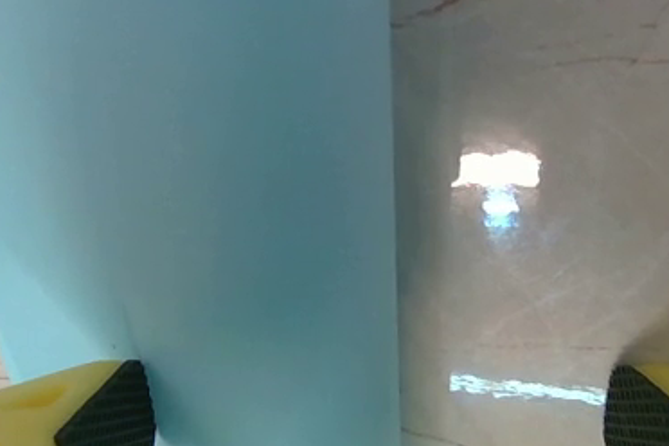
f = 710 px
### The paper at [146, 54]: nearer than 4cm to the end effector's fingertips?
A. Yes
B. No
B.

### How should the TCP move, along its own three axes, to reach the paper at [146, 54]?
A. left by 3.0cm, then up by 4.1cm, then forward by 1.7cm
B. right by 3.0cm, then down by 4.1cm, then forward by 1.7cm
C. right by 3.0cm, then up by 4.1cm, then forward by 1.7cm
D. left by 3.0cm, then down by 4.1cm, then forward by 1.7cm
A.

